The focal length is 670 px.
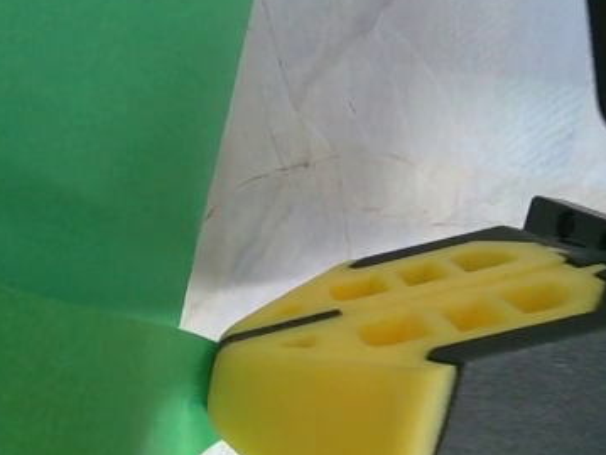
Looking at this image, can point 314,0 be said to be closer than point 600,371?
No

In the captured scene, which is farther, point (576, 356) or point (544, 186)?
point (544, 186)

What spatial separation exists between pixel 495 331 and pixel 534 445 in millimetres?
17

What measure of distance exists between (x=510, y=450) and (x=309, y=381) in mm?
30

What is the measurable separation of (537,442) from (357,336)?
0.097 ft

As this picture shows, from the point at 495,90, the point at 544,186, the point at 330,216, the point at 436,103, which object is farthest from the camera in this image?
the point at 544,186

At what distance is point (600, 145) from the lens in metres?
0.433

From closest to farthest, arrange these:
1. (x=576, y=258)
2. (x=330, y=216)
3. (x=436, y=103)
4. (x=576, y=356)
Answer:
(x=576, y=356) → (x=576, y=258) → (x=330, y=216) → (x=436, y=103)

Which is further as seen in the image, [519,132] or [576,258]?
[519,132]

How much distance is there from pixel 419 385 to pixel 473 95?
0.597 feet

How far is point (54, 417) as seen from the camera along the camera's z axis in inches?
4.15

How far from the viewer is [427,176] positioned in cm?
23.5

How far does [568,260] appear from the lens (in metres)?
0.120

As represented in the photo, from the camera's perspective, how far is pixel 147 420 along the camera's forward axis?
117mm

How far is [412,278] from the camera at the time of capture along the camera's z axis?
126mm

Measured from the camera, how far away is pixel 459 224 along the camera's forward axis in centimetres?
27.1

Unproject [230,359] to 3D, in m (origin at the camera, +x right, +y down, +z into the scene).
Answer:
(-0.012, 0.022, 0.106)

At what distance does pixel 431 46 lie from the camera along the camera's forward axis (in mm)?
213

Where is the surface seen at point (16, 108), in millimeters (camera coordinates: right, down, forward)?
(-45, -19, 103)

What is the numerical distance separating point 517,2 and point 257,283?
16.4 centimetres

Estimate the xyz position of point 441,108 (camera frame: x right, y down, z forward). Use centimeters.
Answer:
(4.6, -3.9, 23.0)

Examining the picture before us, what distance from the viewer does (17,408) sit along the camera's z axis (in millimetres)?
101
